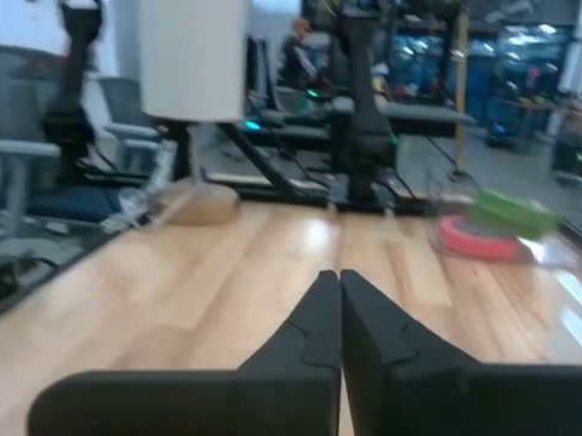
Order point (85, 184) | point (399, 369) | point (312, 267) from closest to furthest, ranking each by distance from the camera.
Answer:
point (399, 369), point (312, 267), point (85, 184)

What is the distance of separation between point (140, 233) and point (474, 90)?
5487 millimetres

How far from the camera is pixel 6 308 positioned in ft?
1.330

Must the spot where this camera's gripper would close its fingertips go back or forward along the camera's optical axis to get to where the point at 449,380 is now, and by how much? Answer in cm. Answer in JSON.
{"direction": "back", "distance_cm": 6.6}

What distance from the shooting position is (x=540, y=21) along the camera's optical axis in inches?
184.58

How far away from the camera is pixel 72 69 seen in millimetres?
788

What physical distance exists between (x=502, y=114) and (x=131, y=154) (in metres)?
4.765

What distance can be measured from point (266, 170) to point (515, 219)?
0.435m

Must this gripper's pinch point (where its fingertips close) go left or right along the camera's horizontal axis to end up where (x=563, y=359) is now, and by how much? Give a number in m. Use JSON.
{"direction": "right", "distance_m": 0.228}

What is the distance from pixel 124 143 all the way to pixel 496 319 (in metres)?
2.148

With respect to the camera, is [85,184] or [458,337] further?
[85,184]

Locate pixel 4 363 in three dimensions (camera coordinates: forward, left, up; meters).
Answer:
(0.338, 0.244, -0.125)

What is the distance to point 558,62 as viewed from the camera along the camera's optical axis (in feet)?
15.602

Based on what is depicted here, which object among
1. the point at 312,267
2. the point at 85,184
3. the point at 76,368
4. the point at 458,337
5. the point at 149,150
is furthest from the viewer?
the point at 149,150

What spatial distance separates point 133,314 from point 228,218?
0.292 m

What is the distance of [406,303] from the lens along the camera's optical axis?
45.3 centimetres

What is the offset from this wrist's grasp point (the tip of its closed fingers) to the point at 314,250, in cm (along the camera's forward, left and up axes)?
(47.0, -2.2, -2.8)

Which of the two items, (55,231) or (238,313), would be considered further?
(55,231)

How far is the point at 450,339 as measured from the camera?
0.393 metres

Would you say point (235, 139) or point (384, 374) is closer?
point (384, 374)

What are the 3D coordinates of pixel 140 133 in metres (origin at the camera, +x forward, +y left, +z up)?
(2.160, 0.819, 0.459)

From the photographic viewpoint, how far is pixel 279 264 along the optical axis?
1.747 feet

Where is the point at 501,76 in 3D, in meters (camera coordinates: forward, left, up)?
(4.965, -2.709, 1.818)

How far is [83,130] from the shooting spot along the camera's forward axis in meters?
0.813

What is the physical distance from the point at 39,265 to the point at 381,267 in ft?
1.397

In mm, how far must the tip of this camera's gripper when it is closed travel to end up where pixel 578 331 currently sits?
313

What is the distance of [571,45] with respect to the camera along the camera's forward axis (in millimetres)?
4657
